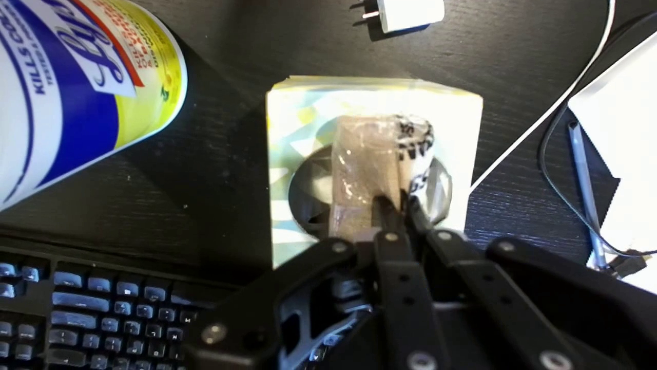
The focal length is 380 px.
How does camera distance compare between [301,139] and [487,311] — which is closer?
[487,311]

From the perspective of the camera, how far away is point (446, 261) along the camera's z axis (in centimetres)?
11.6

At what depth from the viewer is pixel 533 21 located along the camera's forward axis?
0.304m

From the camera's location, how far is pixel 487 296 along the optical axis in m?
0.091

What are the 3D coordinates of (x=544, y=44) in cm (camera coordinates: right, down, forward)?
(17.6, -11.6, 31.0)

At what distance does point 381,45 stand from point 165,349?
32.6 cm

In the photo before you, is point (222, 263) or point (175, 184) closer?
point (175, 184)

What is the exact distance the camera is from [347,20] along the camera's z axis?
29.7cm

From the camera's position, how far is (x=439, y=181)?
188 millimetres

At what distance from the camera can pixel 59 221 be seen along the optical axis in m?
0.336

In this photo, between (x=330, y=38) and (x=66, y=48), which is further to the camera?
(x=330, y=38)

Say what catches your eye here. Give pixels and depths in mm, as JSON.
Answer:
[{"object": "Lysol canister", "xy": [92, 88], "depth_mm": 173}]

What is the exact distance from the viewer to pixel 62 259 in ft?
1.073

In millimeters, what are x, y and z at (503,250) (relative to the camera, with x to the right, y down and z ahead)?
(55, 21, 121)

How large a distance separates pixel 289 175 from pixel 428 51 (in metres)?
0.181

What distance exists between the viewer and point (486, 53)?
0.310 m

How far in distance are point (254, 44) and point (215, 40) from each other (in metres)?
0.030

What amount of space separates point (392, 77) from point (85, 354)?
0.364 m
